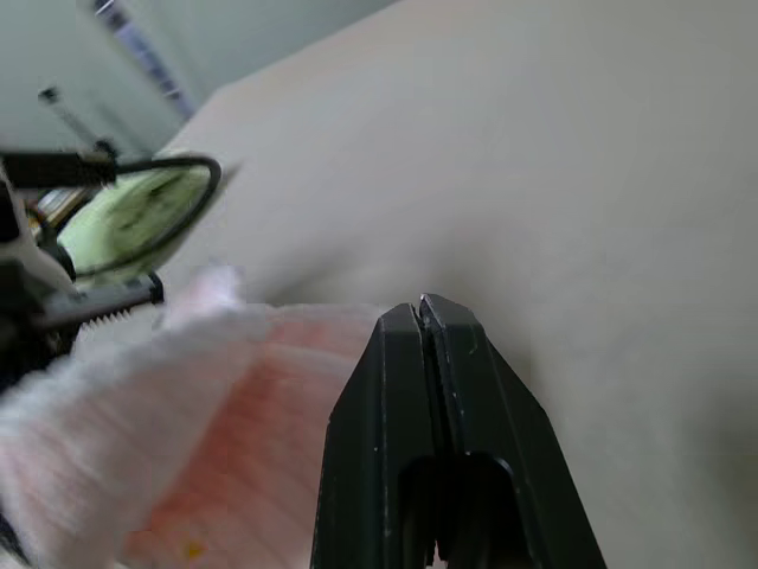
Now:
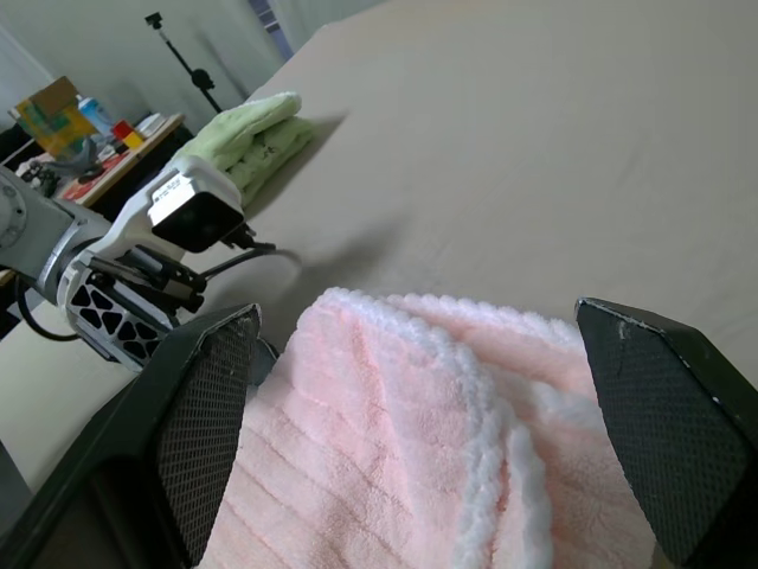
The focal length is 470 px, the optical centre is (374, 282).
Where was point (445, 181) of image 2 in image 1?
[326, 213]
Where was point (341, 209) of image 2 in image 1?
[236, 251]
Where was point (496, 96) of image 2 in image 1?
[368, 134]
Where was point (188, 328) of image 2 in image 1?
on the gripper
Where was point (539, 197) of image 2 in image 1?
[403, 215]
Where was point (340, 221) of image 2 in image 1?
[235, 261]
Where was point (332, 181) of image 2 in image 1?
[227, 227]
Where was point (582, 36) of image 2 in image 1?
[434, 77]
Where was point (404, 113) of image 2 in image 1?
[291, 158]
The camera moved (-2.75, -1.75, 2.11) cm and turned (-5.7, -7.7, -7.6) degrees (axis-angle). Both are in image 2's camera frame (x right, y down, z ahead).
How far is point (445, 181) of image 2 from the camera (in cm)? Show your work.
Match in image 1: (326, 213)
Lens distortion: small
Corrected for the turn = (326, 213) rotated by (5.7, 7.7, 7.6) degrees = (402, 163)
Disparity in x = 402 - 445 = -43 px
Pixels from centre = 402 - 374 = 28 px
Depth = (focal length * move right - pixels from centre * move ahead) / disparity = (470 * (-2.75) - 28 * 2.11) / (-43) = (-1292.5 - 59.08) / (-43) = -1351.58 / (-43) = 31.4 cm
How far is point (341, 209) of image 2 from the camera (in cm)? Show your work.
Match in image 1: (236, 251)
Lens distortion: small
Corrected for the turn = (236, 251) rotated by (5.7, 7.7, 7.6) degrees = (309, 192)
Disparity in x = 309 - 341 = -32 px
Pixels from centre = 309 - 374 = -65 px
Depth = (focal length * move right - pixels from centre * move ahead) / disparity = (470 * (-2.75) - (-65) * 2.11) / (-32) = (-1292.5 - (-137.15)) / (-32) = -1155.35 / (-32) = 36.1 cm
